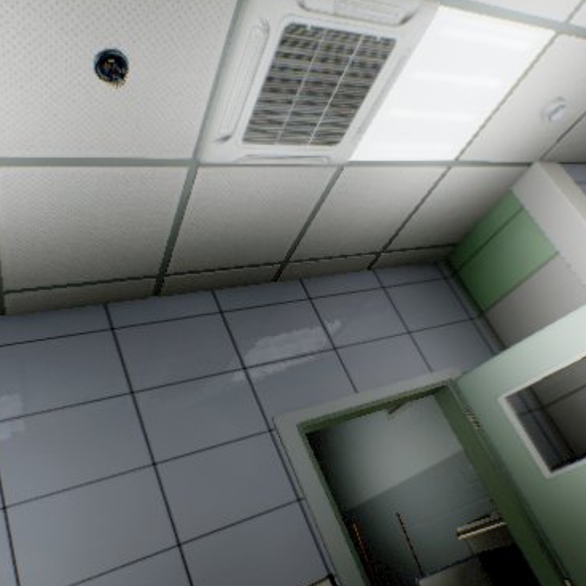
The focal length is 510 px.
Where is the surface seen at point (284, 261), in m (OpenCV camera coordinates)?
(-0.08, -0.23, 4.04)

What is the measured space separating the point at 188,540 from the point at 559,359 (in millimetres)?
2891

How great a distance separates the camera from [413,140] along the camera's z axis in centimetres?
343

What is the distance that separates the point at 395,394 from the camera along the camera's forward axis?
399cm

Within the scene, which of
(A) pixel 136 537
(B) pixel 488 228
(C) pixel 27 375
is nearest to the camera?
(A) pixel 136 537

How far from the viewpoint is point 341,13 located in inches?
92.6

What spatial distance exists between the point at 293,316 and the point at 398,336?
98 cm

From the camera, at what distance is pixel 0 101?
2063 millimetres

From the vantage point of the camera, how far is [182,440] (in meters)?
3.12

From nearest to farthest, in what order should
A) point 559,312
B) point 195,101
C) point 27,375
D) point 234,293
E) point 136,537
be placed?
point 195,101, point 136,537, point 27,375, point 234,293, point 559,312

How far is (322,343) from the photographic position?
4.04 m

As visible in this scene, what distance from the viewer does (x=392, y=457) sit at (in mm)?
6148

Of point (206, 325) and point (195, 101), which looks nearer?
point (195, 101)

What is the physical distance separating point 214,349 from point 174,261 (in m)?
0.68

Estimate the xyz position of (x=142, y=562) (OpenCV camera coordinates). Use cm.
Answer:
(-82, 148, 262)

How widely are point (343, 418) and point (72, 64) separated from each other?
2819 millimetres

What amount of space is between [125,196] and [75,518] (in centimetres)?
177

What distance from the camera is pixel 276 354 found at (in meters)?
3.80

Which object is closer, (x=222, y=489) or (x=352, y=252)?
(x=222, y=489)

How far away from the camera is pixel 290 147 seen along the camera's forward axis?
2.91 m

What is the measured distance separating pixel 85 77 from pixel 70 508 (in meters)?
2.15

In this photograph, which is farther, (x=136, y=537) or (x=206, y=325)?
(x=206, y=325)

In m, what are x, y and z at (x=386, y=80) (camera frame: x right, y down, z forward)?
(0.48, -1.10, 2.80)
